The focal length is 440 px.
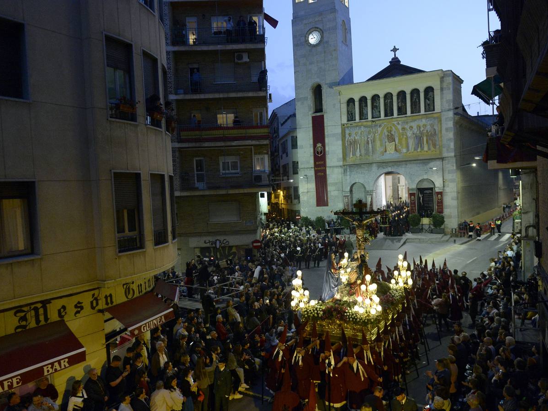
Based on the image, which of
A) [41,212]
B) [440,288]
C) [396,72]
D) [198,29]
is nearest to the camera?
[41,212]

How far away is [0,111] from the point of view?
8.19m

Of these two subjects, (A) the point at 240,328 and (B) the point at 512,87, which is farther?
(A) the point at 240,328

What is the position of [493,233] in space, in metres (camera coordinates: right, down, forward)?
(18.36, 2.34, 36.03)

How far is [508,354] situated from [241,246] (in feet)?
70.2

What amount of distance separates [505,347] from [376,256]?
21360 mm

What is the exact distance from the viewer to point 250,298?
1543 cm

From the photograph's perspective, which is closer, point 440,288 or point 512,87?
point 512,87

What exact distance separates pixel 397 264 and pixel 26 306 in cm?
1136

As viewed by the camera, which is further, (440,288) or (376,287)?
(440,288)

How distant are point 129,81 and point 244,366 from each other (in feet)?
26.4

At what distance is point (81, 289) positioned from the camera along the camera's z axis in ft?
31.4

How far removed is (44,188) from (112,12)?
448 centimetres

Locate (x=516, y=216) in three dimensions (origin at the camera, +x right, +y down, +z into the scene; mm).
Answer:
(17283, 764, 30752)

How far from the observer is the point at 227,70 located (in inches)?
1122

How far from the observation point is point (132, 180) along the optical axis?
10.8 meters

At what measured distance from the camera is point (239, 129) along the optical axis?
28.0 m

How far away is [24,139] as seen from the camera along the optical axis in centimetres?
856

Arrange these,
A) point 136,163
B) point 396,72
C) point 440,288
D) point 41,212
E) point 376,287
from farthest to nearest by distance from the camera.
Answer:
point 396,72, point 440,288, point 376,287, point 136,163, point 41,212

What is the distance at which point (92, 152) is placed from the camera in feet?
32.1

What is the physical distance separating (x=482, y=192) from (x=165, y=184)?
44.0 meters

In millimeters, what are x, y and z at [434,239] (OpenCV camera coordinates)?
(12952, 2788, 35016)

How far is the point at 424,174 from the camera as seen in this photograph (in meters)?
39.2
